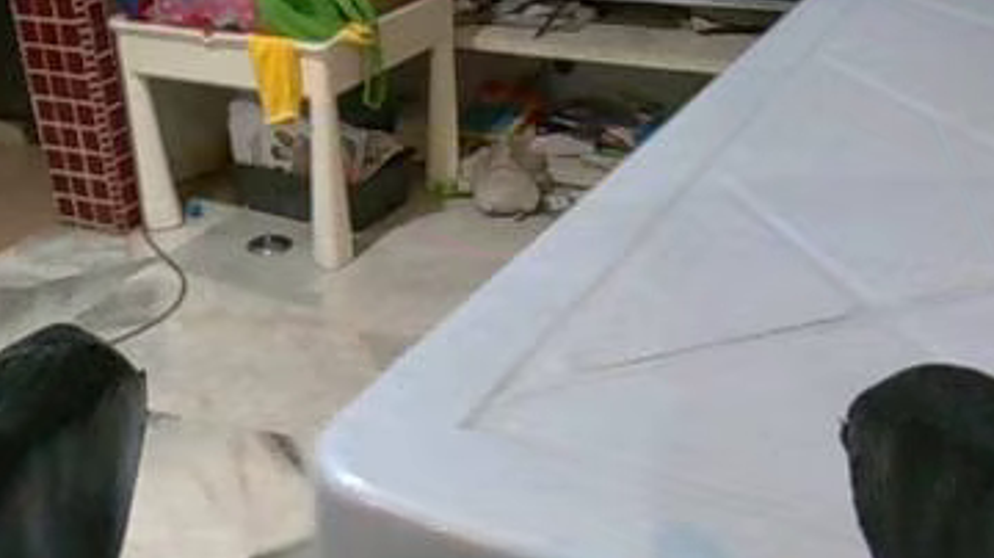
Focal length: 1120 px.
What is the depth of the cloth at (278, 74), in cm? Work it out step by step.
True size ~ 13.0 cm
Endpoints: (271, 36), (288, 120)
Size in the image = sqrt((288 - 271)**2 + (120 - 36)**2) = 86 px
Distance = focal length * true size / size in the image = 1120 * 13.0 / 86 = 169.3 cm
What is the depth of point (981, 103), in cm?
42.1
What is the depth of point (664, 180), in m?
0.353
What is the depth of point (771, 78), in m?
0.450
